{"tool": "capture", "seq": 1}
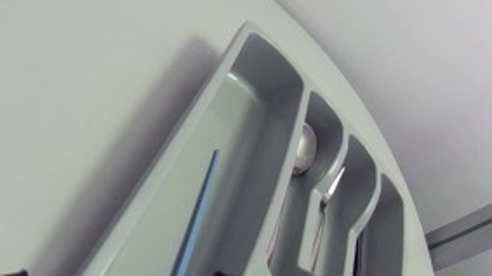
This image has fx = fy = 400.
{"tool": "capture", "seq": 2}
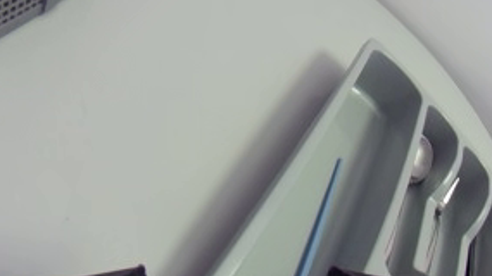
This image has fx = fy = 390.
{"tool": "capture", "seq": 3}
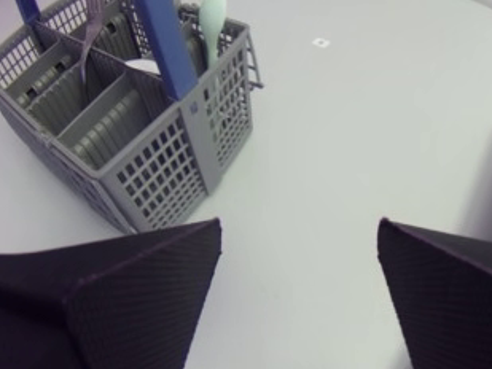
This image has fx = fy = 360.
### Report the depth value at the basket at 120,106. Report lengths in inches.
9.7 inches

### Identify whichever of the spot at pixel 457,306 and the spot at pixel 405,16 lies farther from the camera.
The spot at pixel 405,16

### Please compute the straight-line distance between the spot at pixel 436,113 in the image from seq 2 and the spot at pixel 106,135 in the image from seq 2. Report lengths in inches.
13.2 inches

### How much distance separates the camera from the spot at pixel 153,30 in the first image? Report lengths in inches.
14.7 inches

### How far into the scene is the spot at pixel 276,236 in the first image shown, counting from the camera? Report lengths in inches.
13.3 inches

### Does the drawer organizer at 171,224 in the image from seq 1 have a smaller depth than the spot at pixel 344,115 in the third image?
Yes

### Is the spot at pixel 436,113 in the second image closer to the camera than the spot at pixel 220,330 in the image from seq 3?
No

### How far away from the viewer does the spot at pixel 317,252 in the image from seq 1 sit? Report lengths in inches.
14.5 inches

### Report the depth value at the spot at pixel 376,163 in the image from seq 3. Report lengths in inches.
12.2 inches

